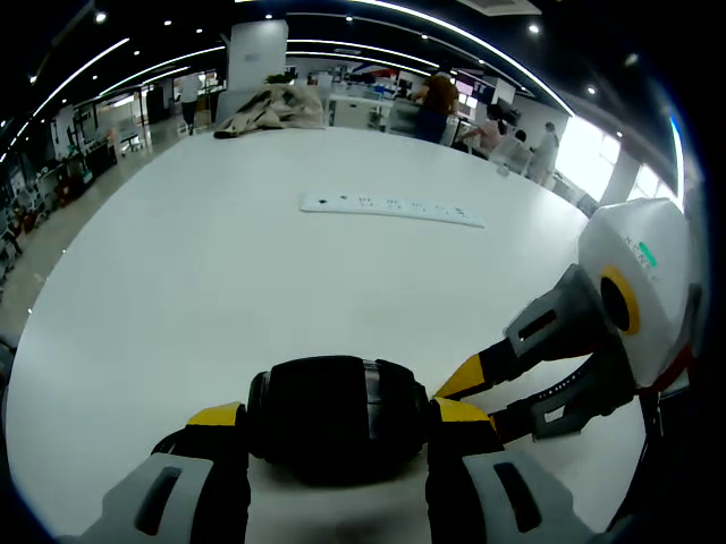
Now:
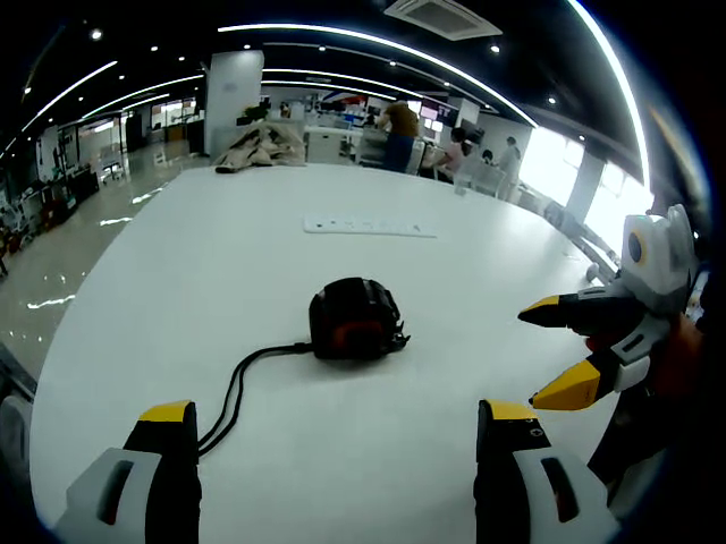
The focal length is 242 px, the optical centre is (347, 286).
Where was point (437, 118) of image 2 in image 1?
[472, 94]
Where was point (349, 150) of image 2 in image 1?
[379, 121]
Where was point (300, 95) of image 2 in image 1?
[328, 66]
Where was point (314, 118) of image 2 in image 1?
[343, 88]
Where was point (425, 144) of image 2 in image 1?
[460, 120]
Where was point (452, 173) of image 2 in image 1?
[487, 152]
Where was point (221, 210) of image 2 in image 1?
[201, 182]
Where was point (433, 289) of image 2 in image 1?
[481, 315]
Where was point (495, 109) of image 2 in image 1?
[531, 92]
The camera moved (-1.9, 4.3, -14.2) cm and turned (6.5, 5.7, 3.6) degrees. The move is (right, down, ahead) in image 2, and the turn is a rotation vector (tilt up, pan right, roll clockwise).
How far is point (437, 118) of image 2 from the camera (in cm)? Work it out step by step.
Same point in image 1: (472, 94)
Lens distortion: too large to triangulate
Depth by eye ≈ 271.0 cm
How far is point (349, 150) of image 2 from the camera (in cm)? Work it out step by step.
Same point in image 1: (379, 121)
Lens distortion: too large to triangulate
Depth by eye ≈ 291.5 cm
